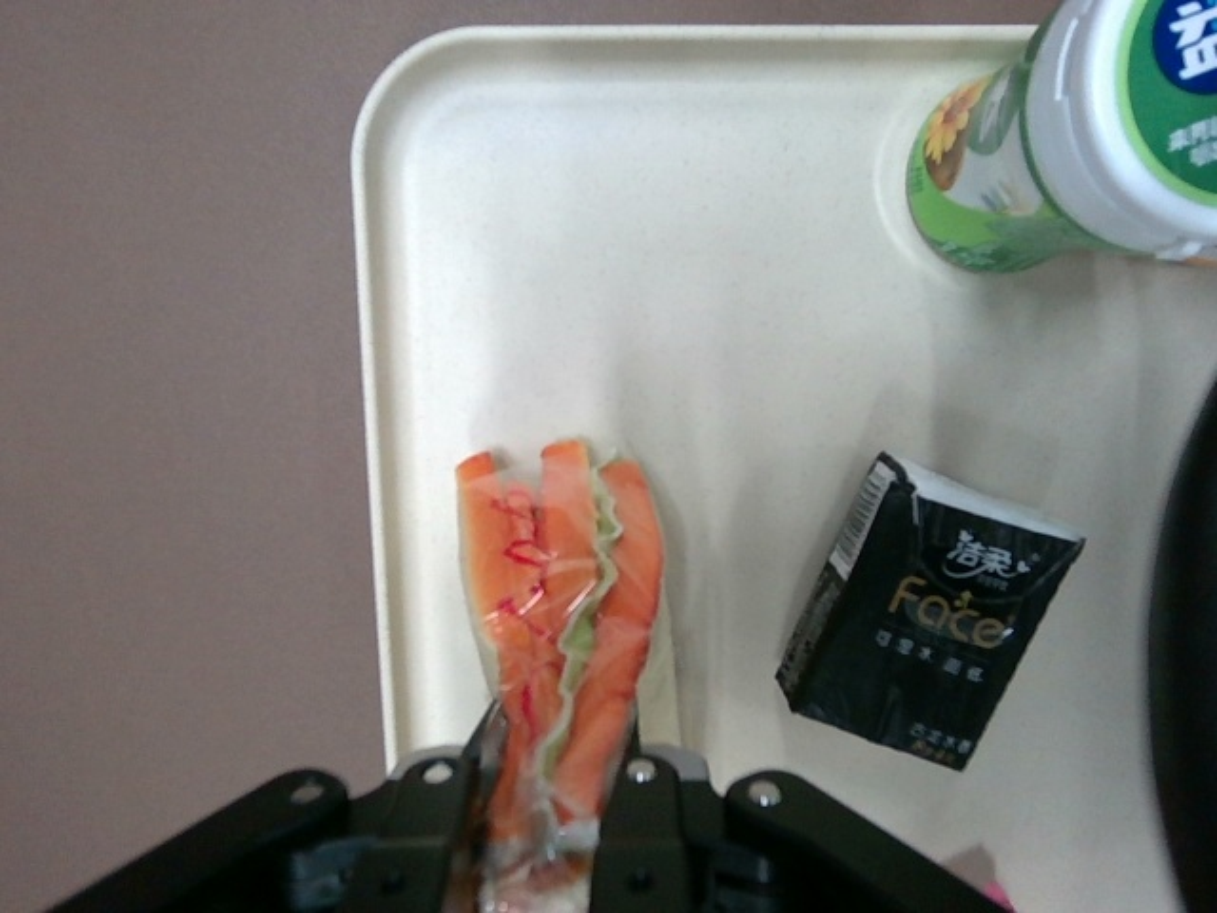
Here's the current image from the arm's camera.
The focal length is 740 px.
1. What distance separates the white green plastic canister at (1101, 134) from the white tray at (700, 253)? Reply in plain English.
About 100 mm apart.
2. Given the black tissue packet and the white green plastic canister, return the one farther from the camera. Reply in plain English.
The black tissue packet is deeper.
